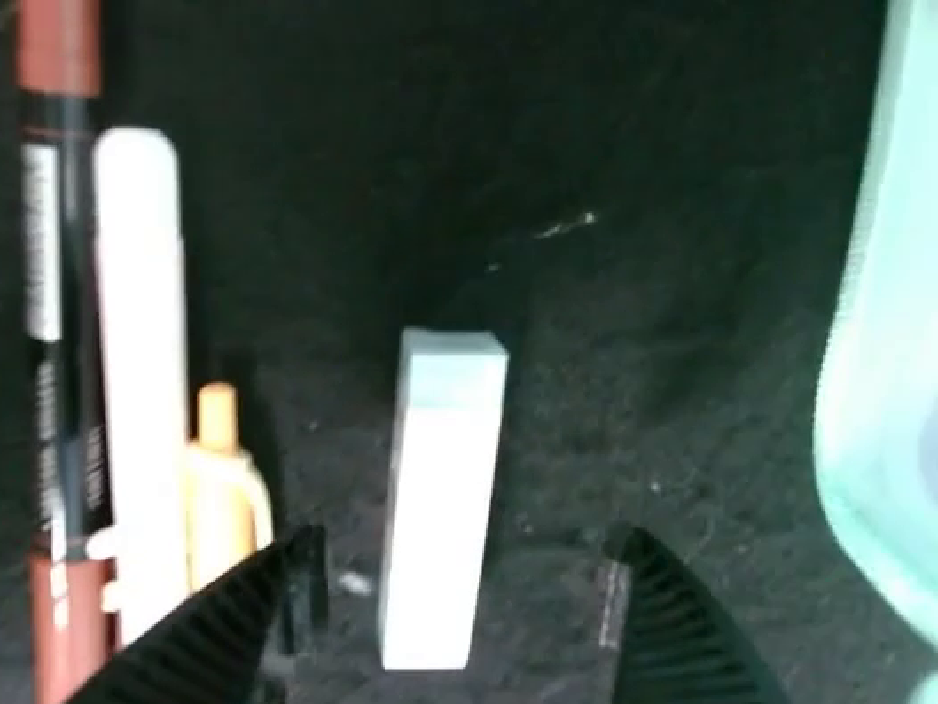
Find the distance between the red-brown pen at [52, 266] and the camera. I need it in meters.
0.130 m
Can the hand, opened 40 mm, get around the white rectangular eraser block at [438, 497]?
yes
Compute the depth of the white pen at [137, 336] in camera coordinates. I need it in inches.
5.3 in
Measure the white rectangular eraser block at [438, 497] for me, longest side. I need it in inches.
2.7 in
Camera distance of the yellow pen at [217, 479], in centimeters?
14.6 cm
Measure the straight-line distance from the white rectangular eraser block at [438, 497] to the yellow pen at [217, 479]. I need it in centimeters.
4.1 cm
